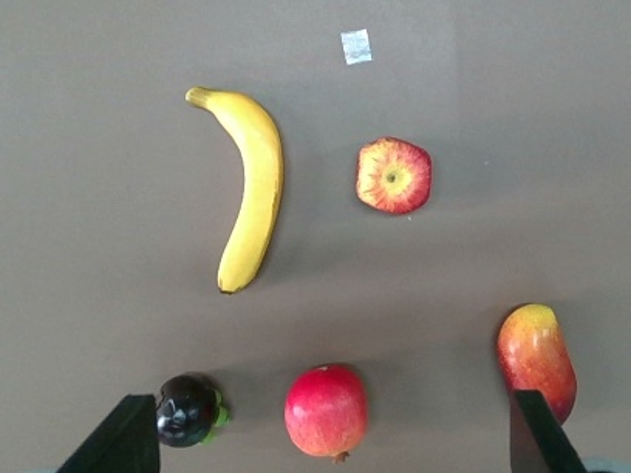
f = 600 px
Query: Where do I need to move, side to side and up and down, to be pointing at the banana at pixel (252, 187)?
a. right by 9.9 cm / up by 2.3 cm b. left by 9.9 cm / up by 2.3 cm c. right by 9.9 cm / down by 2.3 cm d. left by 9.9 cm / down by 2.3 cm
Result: b.
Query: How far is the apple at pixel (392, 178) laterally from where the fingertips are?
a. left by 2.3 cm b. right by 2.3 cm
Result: b.
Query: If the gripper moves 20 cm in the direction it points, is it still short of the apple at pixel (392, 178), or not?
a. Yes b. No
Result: a.
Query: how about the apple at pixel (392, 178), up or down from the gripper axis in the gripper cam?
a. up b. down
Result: a.
